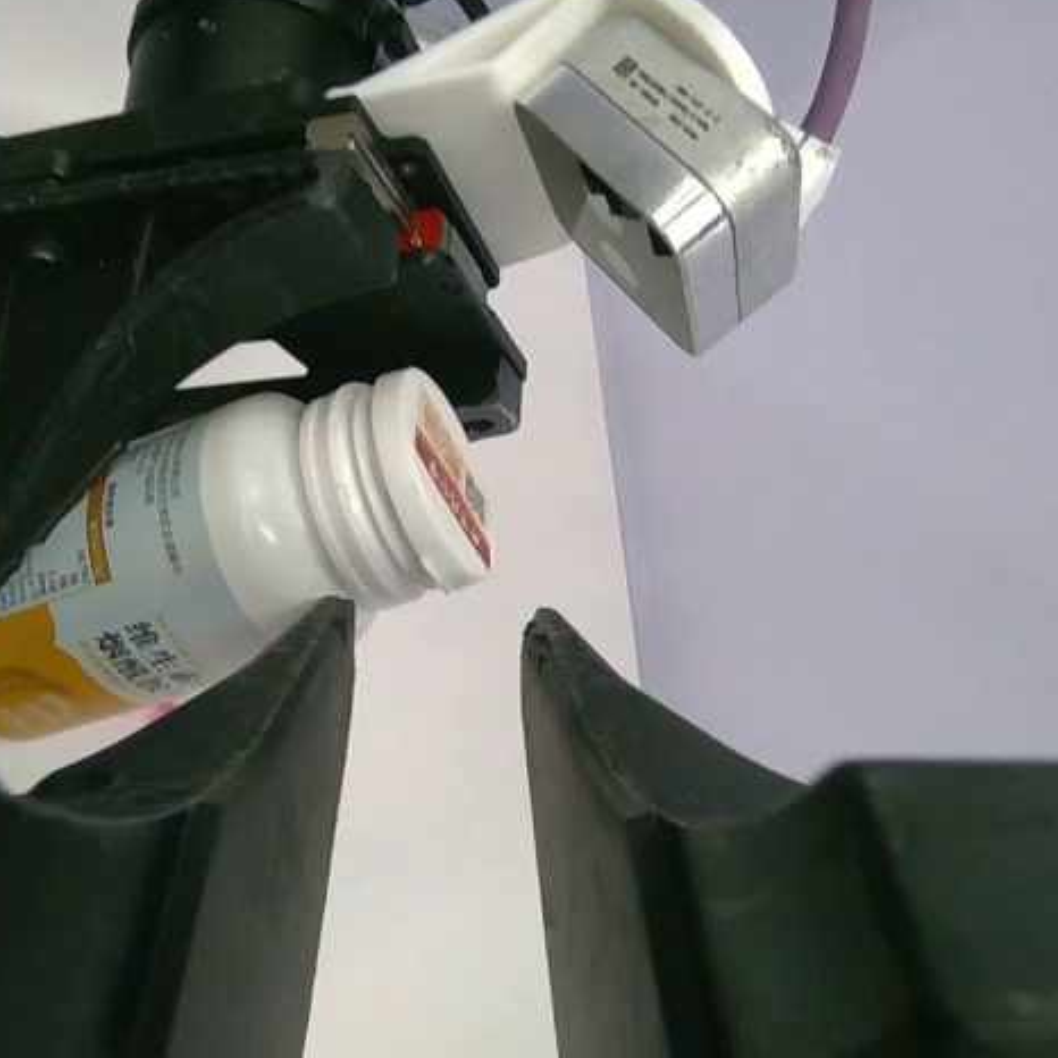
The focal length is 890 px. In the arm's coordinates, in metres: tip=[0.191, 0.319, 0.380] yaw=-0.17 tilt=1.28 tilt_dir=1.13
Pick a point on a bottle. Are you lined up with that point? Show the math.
Bottle: at (219, 559)
Going straight down, the gripper lands at: (421, 621)
Error right in the image ≈ -0.032 m
Error up in the image ≈ 0.008 m
Image right, in the arm's axes = (cos(yaw), sin(yaw)) = (cos(-0.17), sin(-0.17)) = (0.986, -0.169)
Image up, in the arm's axes = (-sin(yaw), cos(yaw)) = (0.169, 0.986)
Move = error right × image right + error up × image up = -0.032 × (0.986, -0.169) + 0.008 × (0.169, 0.986) = (-0.030, 0.013) m
New position = tip + move = (0.191, 0.319) + (-0.030, 0.013) = (0.161, 0.332) m
Length of the move = √((-0.030)² + 0.013²) = 0.033 m
Lined up (within 0.02 m)? 0.033 ≥ 0.02, so no
